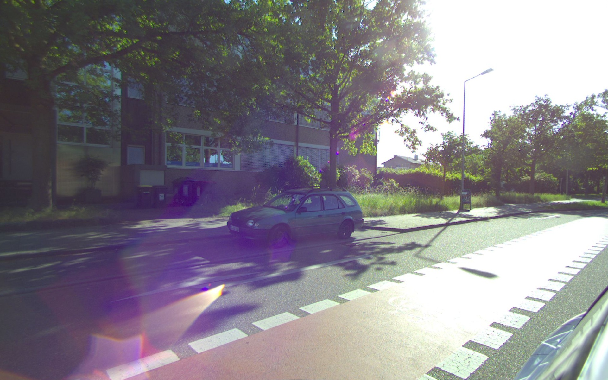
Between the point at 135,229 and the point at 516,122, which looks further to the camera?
the point at 516,122

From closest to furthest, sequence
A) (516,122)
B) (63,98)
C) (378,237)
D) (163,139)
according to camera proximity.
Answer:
(378,237)
(63,98)
(163,139)
(516,122)

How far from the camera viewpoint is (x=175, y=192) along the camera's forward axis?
17.6 meters

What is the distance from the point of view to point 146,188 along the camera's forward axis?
46.9ft

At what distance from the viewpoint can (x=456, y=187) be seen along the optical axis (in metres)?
30.1

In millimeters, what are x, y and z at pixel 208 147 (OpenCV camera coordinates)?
(-6017, -2452, 20717)

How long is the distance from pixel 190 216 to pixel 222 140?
13.2 feet

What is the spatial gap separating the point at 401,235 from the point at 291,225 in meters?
4.00

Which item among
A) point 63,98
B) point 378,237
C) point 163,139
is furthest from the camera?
point 163,139

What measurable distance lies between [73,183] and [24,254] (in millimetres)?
11544

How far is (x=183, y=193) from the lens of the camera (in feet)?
55.0

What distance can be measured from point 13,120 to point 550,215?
27.2 m

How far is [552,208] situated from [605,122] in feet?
45.3

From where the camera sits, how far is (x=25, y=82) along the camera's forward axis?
18.7ft

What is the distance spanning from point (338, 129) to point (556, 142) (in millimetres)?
30732

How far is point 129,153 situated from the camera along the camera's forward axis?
59.9 feet

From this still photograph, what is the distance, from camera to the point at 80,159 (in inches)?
626

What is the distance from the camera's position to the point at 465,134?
22643 mm

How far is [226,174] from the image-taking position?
2141cm

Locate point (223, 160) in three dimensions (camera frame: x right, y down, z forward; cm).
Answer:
(-575, -190, 2360)

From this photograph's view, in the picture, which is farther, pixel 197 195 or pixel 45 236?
pixel 197 195

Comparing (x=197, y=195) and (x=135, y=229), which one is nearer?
(x=135, y=229)

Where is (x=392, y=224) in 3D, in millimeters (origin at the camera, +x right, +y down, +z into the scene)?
(3454, 1363, 11699)
